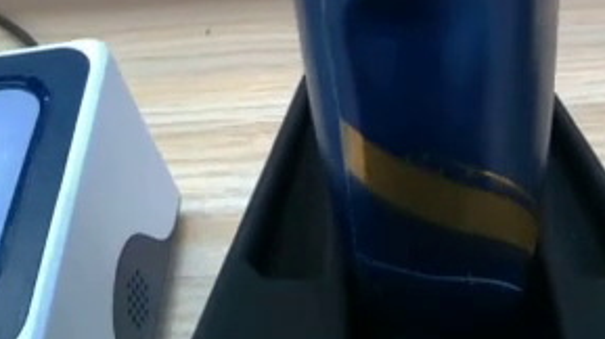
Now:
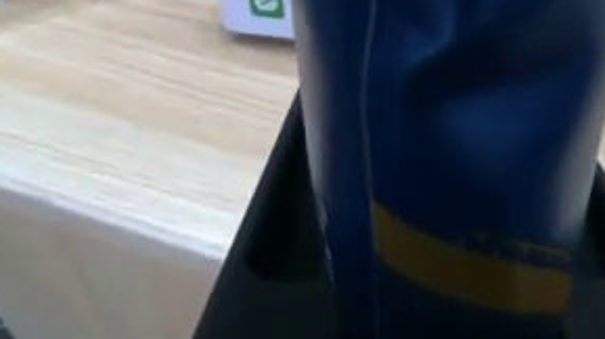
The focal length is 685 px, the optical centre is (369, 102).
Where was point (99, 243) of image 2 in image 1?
out of view
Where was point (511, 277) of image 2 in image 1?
on the gripper
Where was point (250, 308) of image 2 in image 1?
on the gripper
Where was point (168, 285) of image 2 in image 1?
out of view
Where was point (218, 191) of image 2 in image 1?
out of view
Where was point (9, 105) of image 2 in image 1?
out of view
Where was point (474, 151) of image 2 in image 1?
on the gripper
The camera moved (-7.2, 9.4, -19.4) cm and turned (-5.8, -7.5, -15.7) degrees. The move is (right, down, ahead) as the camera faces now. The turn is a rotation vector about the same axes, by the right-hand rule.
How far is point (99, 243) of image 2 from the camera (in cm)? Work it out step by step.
Same point in image 1: out of view, so can't triangulate
Depth by eye ≈ 29.5 cm
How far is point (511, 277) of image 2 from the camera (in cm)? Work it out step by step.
Same point in image 1: it moves with the camera, so can't triangulate
Depth by eye ≈ 6.6 cm
